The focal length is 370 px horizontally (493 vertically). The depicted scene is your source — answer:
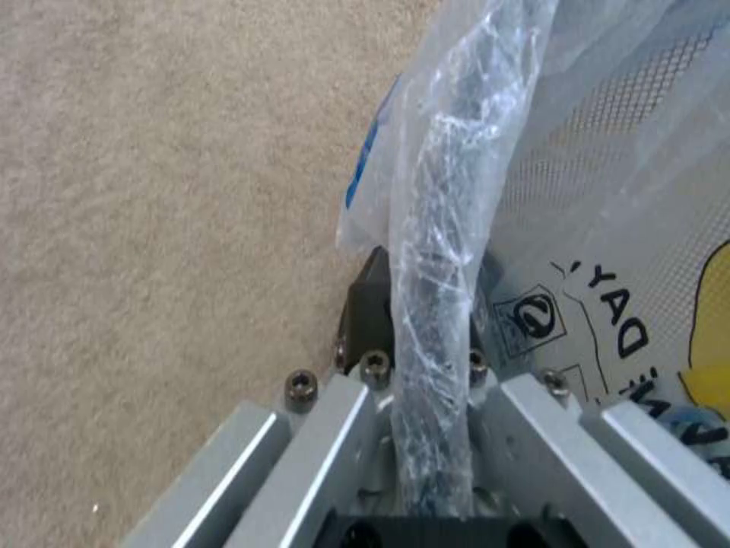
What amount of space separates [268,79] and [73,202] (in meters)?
0.189

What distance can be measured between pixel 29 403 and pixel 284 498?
1.106 ft

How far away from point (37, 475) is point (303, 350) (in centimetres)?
21.6

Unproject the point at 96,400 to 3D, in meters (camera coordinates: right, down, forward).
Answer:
(-0.220, 0.078, 0.299)

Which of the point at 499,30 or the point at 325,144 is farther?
the point at 325,144

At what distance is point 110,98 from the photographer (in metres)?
0.335

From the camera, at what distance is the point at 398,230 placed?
10.2cm

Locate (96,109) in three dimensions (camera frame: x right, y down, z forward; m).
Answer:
(-0.243, -0.113, 0.332)

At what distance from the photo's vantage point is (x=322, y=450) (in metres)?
0.080

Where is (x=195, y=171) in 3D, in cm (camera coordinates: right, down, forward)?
(-15.3, -7.0, 33.2)

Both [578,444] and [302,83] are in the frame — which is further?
[302,83]

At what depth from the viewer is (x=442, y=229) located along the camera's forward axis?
0.100 meters

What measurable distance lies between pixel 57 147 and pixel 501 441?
398 mm

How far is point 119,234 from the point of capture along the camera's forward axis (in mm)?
320

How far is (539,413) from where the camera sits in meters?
0.085

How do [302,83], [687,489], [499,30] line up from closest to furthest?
[687,489], [499,30], [302,83]

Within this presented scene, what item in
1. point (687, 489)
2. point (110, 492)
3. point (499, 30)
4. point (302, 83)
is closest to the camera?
point (687, 489)

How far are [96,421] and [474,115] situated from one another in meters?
0.340

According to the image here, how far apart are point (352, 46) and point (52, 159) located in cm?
28.4

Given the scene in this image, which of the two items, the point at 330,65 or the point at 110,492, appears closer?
the point at 110,492

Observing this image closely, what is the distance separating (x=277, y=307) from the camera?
0.328 m

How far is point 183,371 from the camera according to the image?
313 millimetres

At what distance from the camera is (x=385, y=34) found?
1.255ft
